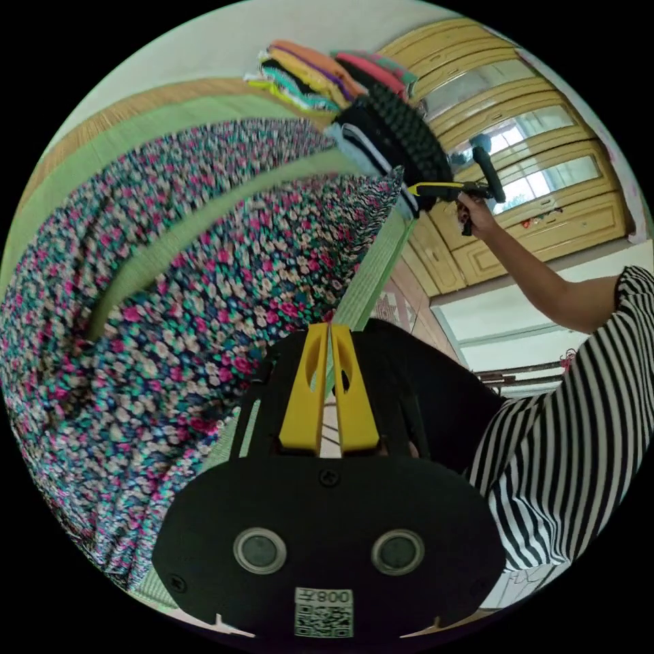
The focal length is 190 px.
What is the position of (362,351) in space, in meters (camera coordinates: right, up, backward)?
(0.017, -0.009, -0.099)

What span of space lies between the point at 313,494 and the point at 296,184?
404mm

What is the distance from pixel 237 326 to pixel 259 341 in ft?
0.097

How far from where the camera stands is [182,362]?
0.523 feet

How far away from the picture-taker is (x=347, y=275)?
0.284 meters

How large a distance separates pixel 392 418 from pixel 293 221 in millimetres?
298

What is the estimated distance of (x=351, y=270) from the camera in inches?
11.24

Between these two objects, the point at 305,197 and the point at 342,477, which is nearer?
the point at 342,477

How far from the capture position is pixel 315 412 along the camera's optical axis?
0.073 metres

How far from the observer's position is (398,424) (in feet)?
0.216

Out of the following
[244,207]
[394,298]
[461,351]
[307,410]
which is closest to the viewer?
[307,410]

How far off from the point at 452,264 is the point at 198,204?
1.631 meters

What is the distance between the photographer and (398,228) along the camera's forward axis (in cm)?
43.7

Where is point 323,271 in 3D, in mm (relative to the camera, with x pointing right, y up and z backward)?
(-10, 91, -276)

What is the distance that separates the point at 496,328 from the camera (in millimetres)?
1394

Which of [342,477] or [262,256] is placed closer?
[342,477]

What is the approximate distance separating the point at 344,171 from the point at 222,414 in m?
0.557

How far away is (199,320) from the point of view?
0.578 ft

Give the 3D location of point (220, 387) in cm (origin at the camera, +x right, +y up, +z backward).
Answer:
(-11.3, -5.6, -17.6)

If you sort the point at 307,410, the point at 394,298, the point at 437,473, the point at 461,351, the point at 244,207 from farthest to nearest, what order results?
the point at 461,351 > the point at 394,298 > the point at 244,207 > the point at 307,410 > the point at 437,473

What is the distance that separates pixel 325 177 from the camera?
338mm

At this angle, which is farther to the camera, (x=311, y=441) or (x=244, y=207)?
(x=244, y=207)

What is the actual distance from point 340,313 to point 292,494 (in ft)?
0.805
